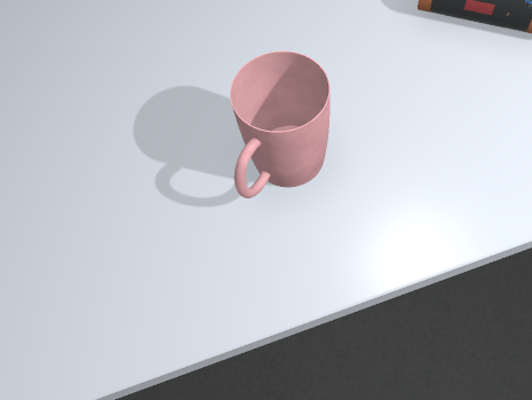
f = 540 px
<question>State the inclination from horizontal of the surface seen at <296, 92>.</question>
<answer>87 deg.</answer>
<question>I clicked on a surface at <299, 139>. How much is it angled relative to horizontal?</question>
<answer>89 deg.</answer>
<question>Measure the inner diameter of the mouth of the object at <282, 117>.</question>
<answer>87 millimetres.</answer>
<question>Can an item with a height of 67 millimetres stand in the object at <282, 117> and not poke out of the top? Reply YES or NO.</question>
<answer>YES.</answer>
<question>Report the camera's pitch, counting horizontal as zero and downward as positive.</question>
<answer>64 deg.</answer>
